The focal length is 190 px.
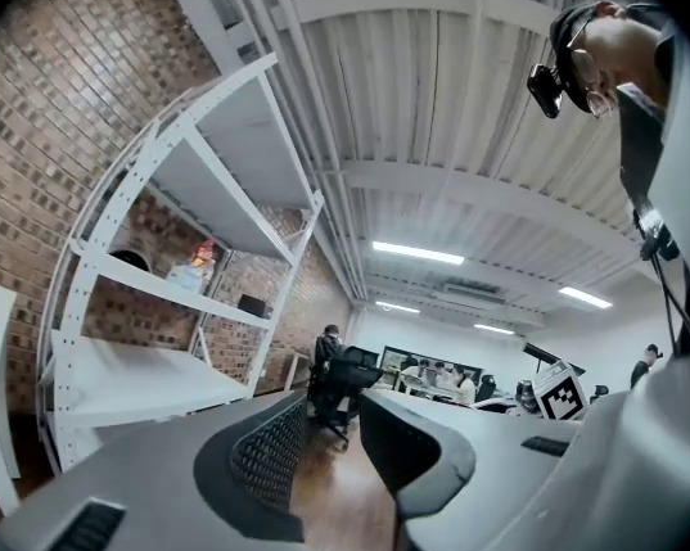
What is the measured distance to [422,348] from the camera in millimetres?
5521

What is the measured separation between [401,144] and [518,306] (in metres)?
5.344

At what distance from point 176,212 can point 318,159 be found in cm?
136.8

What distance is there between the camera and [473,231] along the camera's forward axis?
2.664 m

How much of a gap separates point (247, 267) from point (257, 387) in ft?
5.052

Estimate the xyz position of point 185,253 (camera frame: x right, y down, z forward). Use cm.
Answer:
(-104.5, -16.3, 106.5)

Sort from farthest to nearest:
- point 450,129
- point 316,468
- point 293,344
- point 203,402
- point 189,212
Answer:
1. point 293,344
2. point 450,129
3. point 316,468
4. point 189,212
5. point 203,402

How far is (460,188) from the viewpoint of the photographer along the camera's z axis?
72.56 inches

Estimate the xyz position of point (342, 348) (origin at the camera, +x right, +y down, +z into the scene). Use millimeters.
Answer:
(-25, 809, 2054)

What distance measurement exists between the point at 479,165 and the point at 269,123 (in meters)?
2.024

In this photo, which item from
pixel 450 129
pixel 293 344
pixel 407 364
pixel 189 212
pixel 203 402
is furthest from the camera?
pixel 407 364

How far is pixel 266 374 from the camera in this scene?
224.6 cm

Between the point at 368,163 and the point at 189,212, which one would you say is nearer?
the point at 189,212

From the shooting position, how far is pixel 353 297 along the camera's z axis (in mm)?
6166

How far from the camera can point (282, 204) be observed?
142.7 centimetres

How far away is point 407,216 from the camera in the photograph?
2.883m

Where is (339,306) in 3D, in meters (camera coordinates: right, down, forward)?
(-0.141, 0.858, 5.356)

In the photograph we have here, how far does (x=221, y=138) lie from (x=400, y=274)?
4619 millimetres

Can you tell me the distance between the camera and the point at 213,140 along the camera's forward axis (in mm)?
925

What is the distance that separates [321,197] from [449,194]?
139.0cm

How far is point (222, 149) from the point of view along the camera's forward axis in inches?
39.05

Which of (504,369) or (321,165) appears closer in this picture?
(321,165)

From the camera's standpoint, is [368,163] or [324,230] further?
[324,230]
